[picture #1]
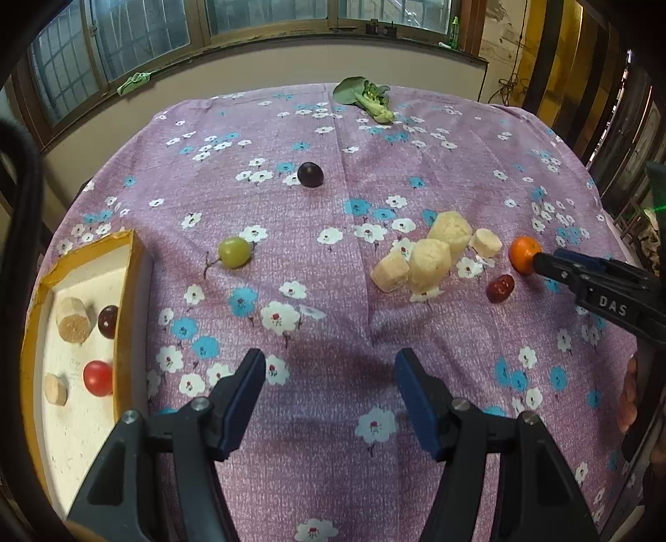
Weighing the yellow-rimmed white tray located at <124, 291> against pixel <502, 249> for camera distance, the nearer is the yellow-rimmed white tray located at <124, 291>.
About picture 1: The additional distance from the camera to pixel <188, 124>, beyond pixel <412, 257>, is 7.8 inches.
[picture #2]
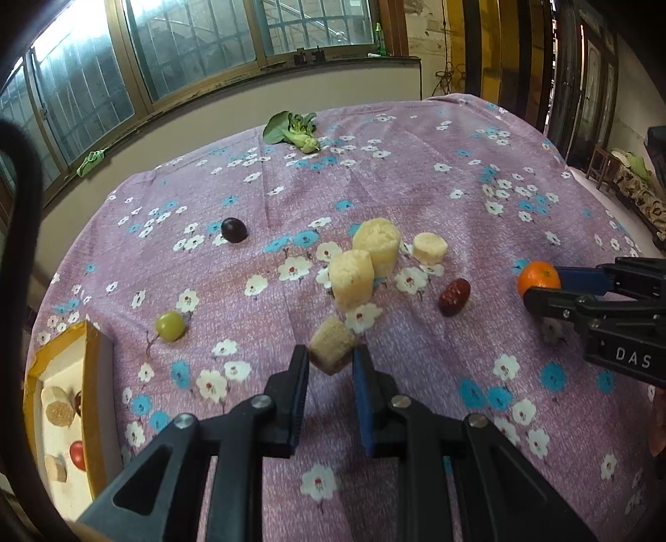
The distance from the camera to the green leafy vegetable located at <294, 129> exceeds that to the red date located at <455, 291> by 8.7 inches.
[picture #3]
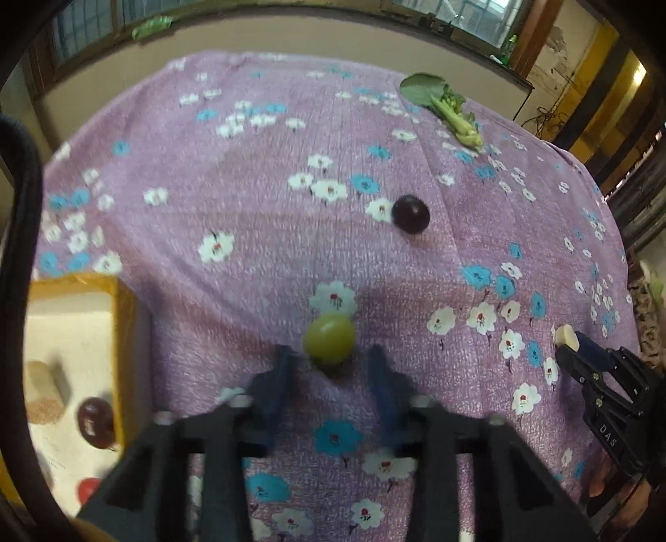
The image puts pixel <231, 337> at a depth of 4.7 inches.
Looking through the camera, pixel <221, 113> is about 8.4 inches away.
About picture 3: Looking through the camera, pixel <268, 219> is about 6.3 inches away.
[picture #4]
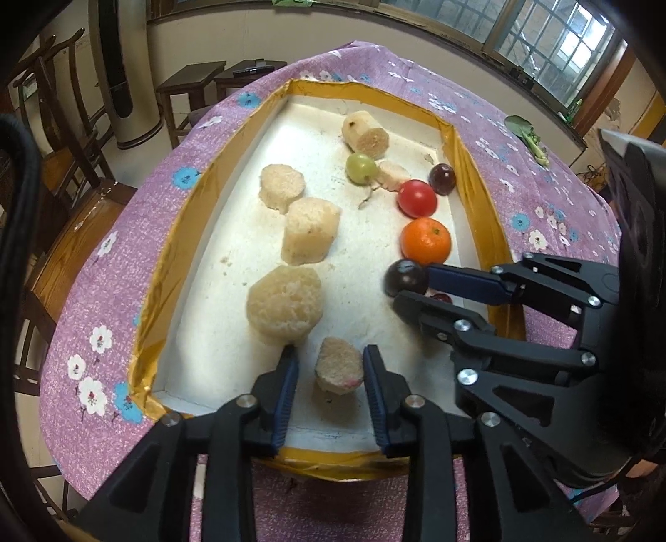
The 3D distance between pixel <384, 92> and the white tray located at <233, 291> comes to 9.2 inches.
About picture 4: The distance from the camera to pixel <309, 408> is 4.7 inches.
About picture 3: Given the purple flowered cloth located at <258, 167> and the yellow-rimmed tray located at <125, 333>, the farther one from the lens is the purple flowered cloth.
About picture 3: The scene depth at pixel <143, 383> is 3.8 inches.
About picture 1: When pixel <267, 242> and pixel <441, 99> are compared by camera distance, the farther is pixel <441, 99>.
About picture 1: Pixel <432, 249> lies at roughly 6.6 inches from the camera.
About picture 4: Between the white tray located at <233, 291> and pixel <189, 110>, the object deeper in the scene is pixel <189, 110>.
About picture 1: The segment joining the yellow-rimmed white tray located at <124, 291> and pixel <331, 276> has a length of 6.3 inches.
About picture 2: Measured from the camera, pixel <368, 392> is 3.2 inches away.
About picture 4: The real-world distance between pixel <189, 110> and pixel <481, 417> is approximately 79.9 inches.
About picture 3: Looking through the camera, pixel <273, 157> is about 7.5 inches away.
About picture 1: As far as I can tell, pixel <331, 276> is 7.5 inches from the camera.
